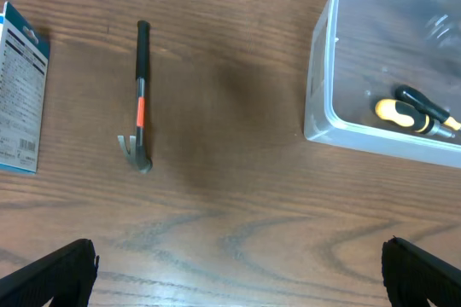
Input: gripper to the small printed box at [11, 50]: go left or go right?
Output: left
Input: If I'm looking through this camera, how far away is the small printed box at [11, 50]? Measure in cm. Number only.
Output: 25.3
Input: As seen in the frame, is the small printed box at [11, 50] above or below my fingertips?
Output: above
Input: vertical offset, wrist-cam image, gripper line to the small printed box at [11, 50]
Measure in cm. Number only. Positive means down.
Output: -4.7
